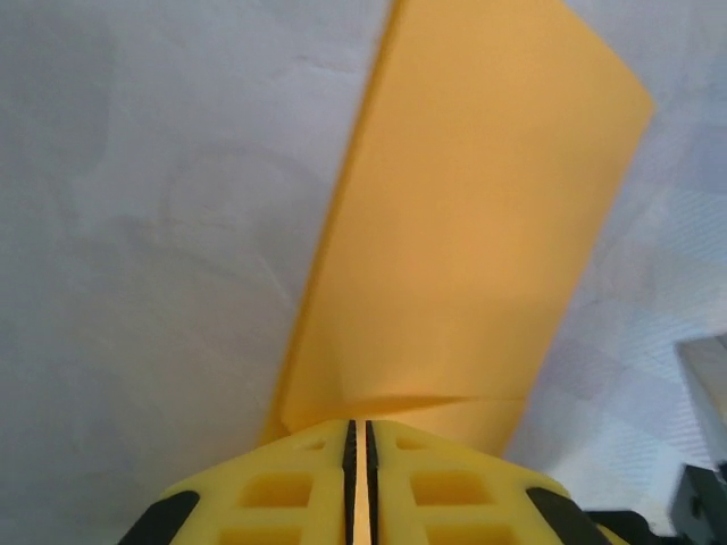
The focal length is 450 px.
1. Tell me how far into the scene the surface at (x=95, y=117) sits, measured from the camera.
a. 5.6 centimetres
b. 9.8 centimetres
a.
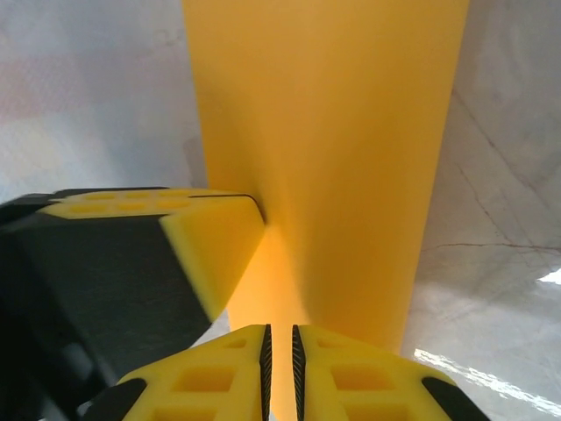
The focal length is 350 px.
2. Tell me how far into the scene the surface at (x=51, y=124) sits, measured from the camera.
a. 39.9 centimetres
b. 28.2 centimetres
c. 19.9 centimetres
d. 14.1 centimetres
c.
